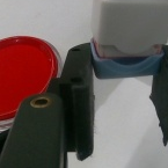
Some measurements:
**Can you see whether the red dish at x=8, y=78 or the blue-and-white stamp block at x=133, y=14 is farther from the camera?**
the red dish

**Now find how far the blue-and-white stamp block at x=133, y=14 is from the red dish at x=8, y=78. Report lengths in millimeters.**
129 mm

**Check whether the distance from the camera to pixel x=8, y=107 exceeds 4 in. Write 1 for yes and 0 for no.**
1

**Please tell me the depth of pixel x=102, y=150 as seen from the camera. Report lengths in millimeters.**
157 mm

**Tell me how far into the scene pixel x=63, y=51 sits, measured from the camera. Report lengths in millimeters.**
215 mm

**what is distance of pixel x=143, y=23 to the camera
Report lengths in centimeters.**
9.0 cm

